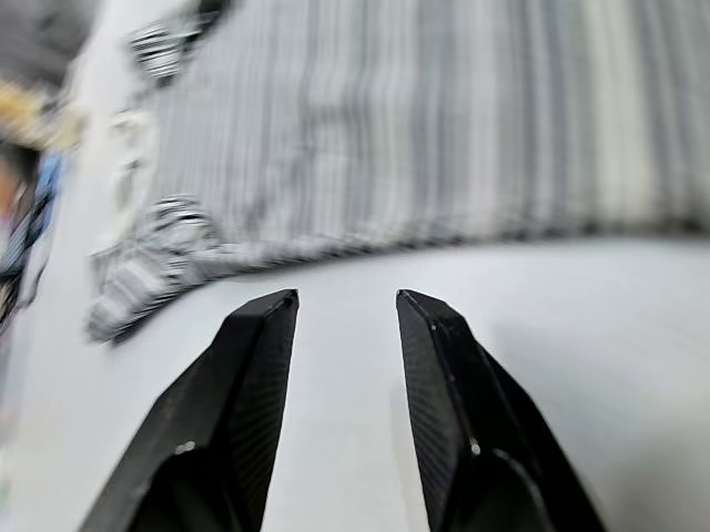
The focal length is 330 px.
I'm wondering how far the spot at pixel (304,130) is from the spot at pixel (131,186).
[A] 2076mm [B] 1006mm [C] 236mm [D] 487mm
C
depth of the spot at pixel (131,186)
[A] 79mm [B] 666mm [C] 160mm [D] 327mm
D
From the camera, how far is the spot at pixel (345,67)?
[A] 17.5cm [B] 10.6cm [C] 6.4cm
A
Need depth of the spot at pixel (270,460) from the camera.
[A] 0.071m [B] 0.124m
A
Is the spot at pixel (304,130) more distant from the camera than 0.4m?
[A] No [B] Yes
A
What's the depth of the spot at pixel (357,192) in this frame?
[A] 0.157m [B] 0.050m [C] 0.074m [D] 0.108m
A
